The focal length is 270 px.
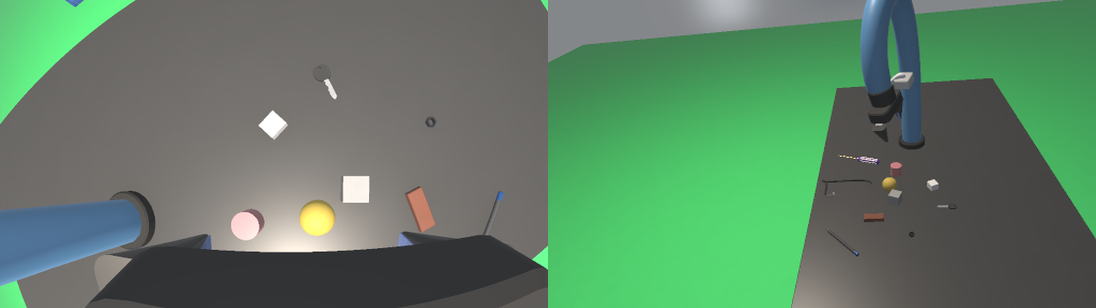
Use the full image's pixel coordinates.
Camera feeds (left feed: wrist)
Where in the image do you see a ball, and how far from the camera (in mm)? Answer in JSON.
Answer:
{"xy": [317, 218], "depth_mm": 287}

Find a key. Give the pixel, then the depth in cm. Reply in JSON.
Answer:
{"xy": [324, 77], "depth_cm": 33.9}

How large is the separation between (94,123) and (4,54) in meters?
2.502

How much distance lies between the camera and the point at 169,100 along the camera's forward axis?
1.231 ft

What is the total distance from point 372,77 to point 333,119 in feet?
0.261

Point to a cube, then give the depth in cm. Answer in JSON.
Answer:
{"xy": [354, 188], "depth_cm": 29.4}

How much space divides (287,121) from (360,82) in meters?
0.111

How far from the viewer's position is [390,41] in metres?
0.332

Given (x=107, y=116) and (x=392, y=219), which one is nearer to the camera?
(x=392, y=219)

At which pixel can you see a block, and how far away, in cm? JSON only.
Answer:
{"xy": [274, 125], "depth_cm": 32.7}

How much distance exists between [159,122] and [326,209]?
26.7cm

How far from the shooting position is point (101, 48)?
414 mm

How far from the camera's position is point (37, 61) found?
127.9 cm

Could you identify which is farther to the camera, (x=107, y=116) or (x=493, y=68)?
(x=107, y=116)

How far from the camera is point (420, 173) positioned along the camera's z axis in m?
0.312

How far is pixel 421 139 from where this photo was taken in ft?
1.033

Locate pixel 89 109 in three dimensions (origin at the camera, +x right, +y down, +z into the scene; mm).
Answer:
(-335, -80, 404)

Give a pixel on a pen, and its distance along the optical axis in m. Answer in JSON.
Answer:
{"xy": [493, 213], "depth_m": 0.280}

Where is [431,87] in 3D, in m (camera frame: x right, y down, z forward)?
(0.216, -0.091, 0.318)

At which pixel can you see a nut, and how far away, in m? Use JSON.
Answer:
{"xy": [434, 121], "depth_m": 0.311}

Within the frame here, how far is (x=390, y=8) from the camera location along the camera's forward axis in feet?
1.102

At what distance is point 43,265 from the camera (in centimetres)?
17.0
